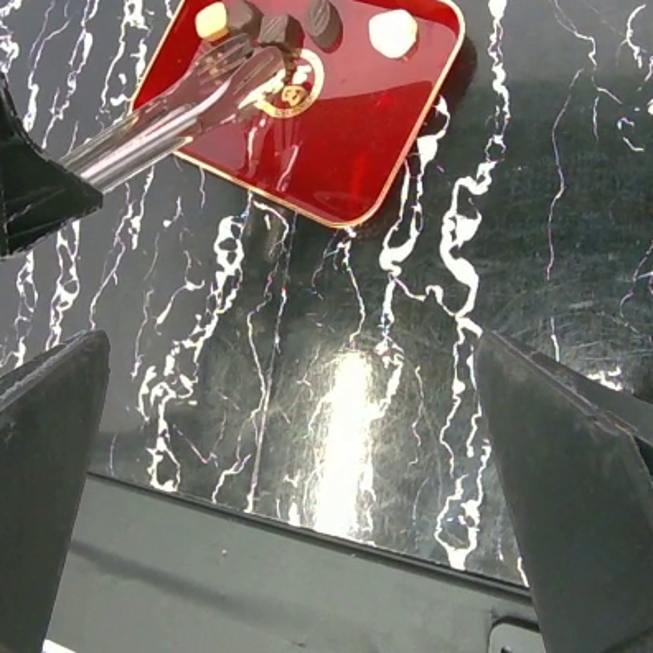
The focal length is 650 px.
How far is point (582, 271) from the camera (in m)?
0.370
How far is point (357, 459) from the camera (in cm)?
40.5
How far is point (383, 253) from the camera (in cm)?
42.5
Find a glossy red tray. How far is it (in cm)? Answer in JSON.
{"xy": [325, 142], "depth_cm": 45.9}
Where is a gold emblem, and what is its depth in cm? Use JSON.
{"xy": [284, 96], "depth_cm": 48.1}
